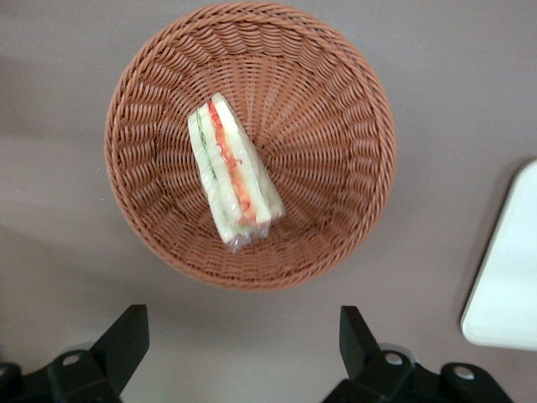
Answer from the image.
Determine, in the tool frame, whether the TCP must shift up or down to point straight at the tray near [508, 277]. Down.
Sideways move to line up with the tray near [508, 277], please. Right by 32.8 centimeters.
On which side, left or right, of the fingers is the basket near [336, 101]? Right.
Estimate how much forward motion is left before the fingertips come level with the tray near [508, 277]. 25.3 centimeters.
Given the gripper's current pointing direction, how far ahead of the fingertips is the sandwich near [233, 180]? 13.3 centimeters.
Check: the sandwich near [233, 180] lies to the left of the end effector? Yes.
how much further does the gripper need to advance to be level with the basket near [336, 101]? 20.8 centimeters.
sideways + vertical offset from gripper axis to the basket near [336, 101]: Right by 8.3 centimeters; up by 13.2 centimeters.
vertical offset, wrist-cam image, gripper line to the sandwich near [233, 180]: Up by 5.3 centimeters.
